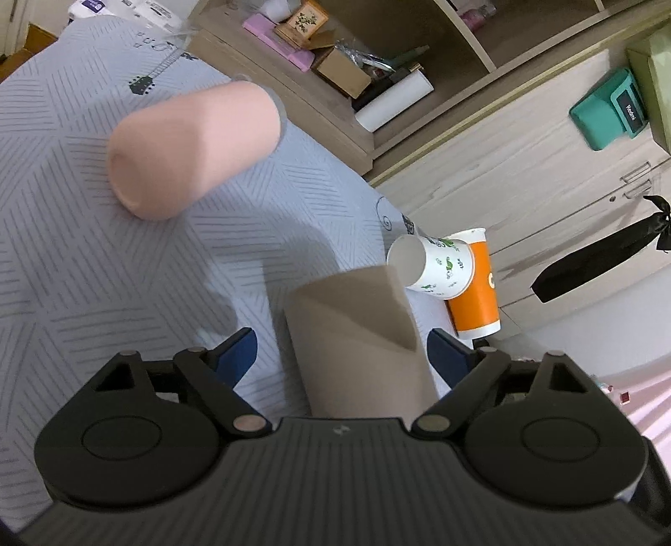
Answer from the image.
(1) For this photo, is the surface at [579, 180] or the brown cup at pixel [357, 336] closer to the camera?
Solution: the brown cup at pixel [357, 336]
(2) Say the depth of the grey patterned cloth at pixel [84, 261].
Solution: 0.118 m
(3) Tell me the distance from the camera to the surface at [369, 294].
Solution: 0.158 m
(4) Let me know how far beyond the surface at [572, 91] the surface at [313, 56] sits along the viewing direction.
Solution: 0.200 m
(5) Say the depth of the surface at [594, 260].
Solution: 0.613 m
